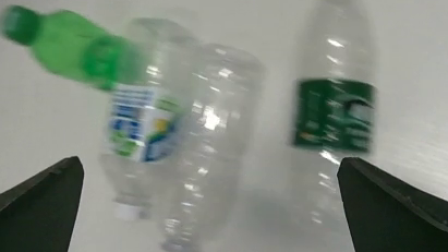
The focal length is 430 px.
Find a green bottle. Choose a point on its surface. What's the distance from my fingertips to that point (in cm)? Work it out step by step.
Where the fingertips would meet: pixel (208, 167), depth ≈ 14.9 cm
Green bottle: pixel (58, 37), depth ≈ 37.8 cm
Ahead = object depth - fingertip depth = 37.8 - 14.9 = 22.9 cm
Right of the fingertips ≈ -13.6 cm
Down from the fingertips ≈ -7.8 cm
Distance = sqrt(ahead^2 + right^2 + down^2) = sqrt(22.9^2 + (-13.6)^2 + (-7.8)^2) = 27.8 cm
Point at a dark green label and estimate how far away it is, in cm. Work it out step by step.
Location: (336, 108)
Opposite edges: (297, 111), (372, 118)
Span in pixels = sqrt((372 - 297)^2 + (118 - 111)^2) = 75 px
Real span ≈ 6.1 cm
Distance from the camera = focal length * real span / span in pixels = 430 * 6.1 / 75 = 35.0 cm
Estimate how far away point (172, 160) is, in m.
0.399
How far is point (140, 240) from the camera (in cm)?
44.1
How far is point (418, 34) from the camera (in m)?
0.370
